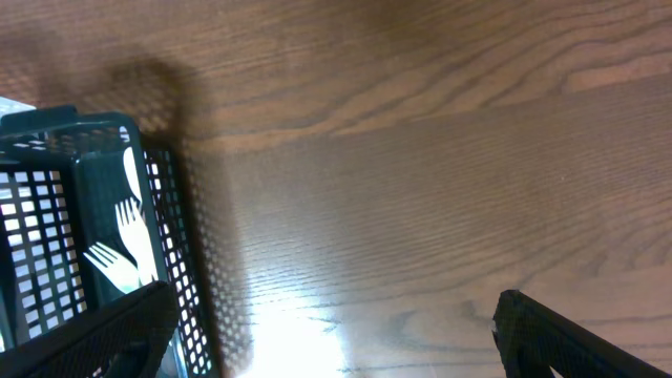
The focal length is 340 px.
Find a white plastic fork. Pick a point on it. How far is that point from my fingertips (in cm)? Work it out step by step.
Where the fingertips would meet: at (332, 312), depth: about 9.5 cm
White plastic fork: at (112, 264), depth: about 31.5 cm
Forward = object depth - fingertip depth = 31.5 - 9.5 = 22.0 cm
Right of the fingertips: about -20.5 cm
Down from the fingertips: about 3.7 cm
Straight-line distance = sqrt(forward^2 + right^2 + down^2) = sqrt(22.0^2 + (-20.5)^2 + 3.7^2) = 30.3 cm
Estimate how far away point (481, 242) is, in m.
0.33
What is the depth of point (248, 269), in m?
0.33
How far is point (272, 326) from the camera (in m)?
0.33
